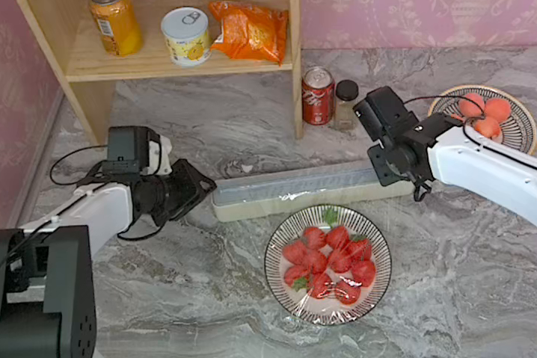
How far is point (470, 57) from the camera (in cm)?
122.8
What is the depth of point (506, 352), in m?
0.838
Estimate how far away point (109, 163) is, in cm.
76.3
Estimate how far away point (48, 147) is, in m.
1.139
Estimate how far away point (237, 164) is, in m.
1.052
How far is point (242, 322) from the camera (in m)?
0.866
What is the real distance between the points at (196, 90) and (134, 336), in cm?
50.0
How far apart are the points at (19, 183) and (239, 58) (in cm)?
52.7
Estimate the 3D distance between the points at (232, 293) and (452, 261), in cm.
36.7
